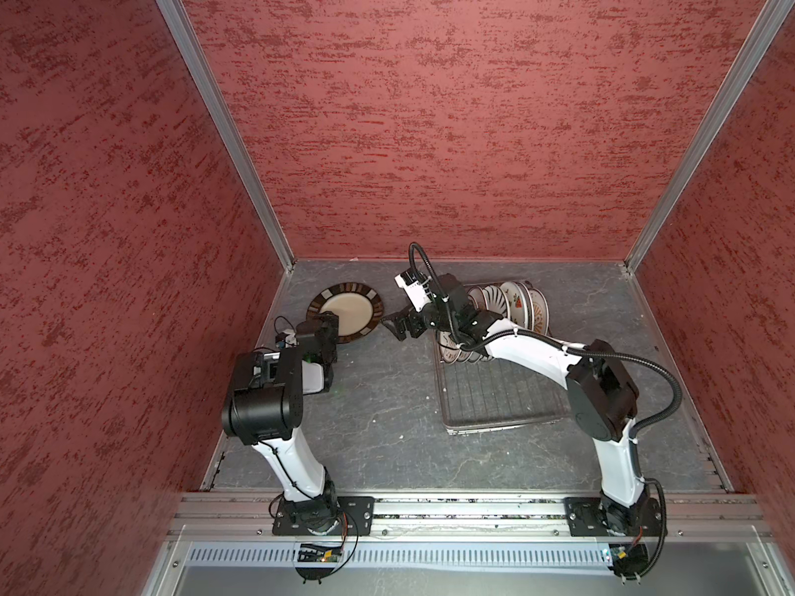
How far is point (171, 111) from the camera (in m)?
0.753
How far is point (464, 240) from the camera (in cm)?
121.3
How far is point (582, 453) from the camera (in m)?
0.843
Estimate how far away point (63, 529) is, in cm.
53.0
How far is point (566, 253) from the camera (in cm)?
126.3
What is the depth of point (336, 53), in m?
0.792
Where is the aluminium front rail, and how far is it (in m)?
(411, 528), 0.738 m
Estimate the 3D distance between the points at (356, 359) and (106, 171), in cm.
64.1
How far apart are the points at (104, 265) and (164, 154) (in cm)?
27.0
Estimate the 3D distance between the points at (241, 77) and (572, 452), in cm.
116.7
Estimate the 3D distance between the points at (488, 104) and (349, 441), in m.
0.876
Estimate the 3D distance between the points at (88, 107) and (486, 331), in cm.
73.9
